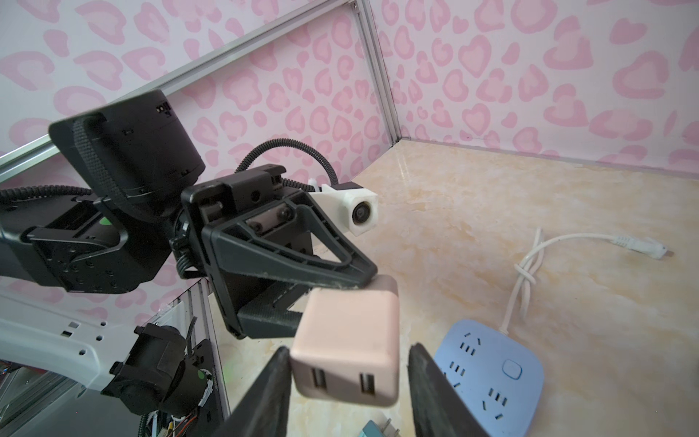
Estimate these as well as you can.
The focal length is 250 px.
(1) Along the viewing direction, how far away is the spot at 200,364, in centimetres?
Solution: 44.8 centimetres
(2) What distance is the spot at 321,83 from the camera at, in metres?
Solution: 0.685 metres
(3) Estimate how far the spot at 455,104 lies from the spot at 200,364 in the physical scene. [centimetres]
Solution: 77.9 centimetres
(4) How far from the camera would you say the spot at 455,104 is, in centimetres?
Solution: 62.6 centimetres
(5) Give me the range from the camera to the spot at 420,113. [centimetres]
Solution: 73.5 centimetres
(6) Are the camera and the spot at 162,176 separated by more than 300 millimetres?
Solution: nope
